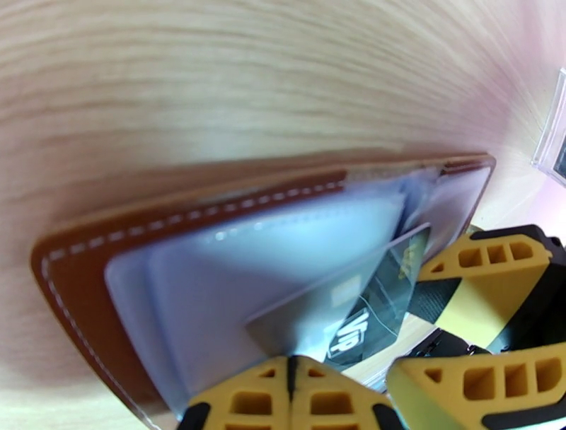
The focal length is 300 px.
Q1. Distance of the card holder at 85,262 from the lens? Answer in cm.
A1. 3.8 cm

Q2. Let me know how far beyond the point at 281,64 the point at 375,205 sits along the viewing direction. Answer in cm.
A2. 3.0 cm

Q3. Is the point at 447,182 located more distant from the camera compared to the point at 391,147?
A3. yes

